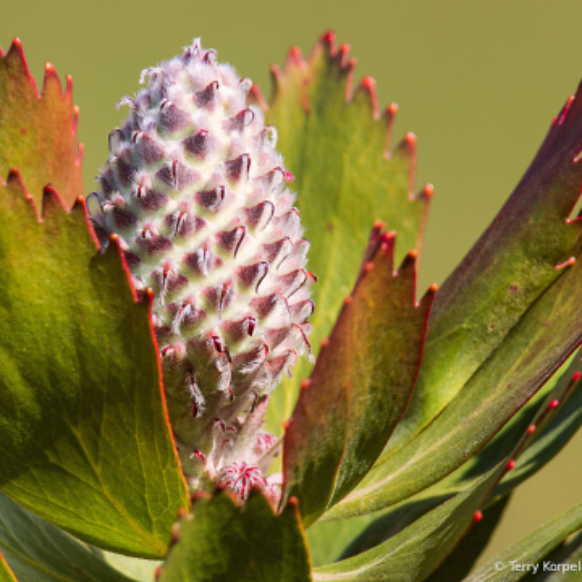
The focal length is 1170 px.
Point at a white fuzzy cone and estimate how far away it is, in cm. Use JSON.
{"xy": [210, 259], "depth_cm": 14.7}
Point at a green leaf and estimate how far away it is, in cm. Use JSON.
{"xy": [338, 181], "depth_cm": 18.9}
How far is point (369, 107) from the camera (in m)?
0.19
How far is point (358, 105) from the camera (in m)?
0.19
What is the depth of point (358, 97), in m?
0.19
